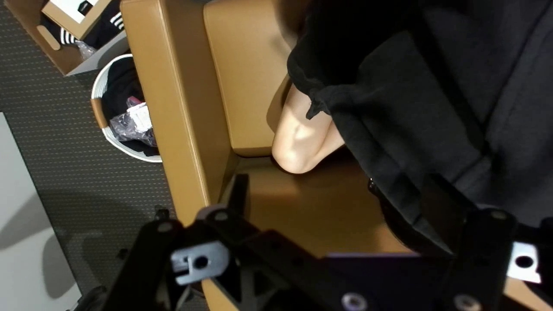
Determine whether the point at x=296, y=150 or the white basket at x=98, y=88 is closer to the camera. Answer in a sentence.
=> Pretty sure it's the point at x=296, y=150.
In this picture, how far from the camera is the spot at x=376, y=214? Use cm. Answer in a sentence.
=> The spot at x=376, y=214 sits about 79.0 centimetres away.
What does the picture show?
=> A robot gripper's view of a tan seat with dark fabric and a skin-toned form on it, next to a white basket and a cardboard box.
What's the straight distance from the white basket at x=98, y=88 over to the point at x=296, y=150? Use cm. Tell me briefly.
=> Best guess: 79.5 centimetres.
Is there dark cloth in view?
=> Yes, a large piece of dark cloth covers much of the right side.
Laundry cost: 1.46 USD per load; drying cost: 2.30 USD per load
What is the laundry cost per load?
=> The laundry cost is 1.46 USD per load.
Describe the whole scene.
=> A tan armchair or sofa sits on a dark textured floor, with a smooth skin-toned form resting on it beside dark fabric. To the left are a white basket and an open cardboard box, both holding dark items. Black gripper parts show along the bottom edge.
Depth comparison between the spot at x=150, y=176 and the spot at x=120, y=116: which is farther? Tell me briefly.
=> The spot at x=150, y=176.
